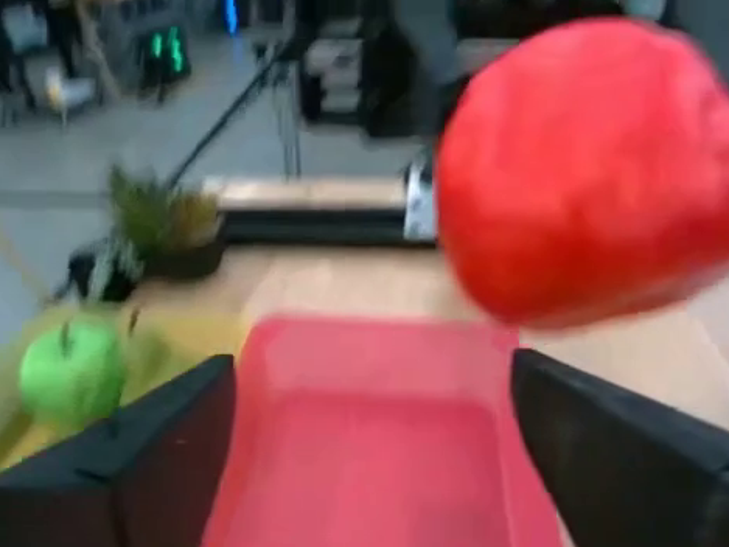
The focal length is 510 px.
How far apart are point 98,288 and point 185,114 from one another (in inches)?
143.30

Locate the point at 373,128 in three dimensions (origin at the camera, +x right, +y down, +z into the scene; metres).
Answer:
(0.003, -0.054, 0.190)

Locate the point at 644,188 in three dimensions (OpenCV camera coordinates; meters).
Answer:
(0.054, -0.016, 0.102)

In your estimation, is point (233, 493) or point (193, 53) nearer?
point (233, 493)

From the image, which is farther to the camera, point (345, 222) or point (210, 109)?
point (210, 109)

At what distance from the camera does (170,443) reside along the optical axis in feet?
0.231

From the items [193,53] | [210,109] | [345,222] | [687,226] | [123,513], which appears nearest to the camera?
[123,513]

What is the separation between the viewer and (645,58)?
10.7cm

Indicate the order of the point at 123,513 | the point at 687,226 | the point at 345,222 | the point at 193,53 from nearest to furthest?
the point at 123,513 < the point at 687,226 < the point at 345,222 < the point at 193,53

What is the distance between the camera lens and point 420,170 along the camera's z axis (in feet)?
2.171

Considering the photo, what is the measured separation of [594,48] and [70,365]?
35.1 cm

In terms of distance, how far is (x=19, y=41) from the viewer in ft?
12.537

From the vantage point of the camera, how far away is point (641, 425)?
0.073 metres

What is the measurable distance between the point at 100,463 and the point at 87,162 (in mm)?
3560

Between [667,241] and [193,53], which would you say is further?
[193,53]

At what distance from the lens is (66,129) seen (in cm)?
365.1

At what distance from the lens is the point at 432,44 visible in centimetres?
14.1

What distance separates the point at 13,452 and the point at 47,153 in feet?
11.906

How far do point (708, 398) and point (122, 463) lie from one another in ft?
1.380

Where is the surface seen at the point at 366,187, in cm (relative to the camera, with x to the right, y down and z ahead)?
(0.0, -11.2, 65.7)

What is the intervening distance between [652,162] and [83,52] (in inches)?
191.54

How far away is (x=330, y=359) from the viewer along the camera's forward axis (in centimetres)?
37.5

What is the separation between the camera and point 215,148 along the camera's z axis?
10.119 feet
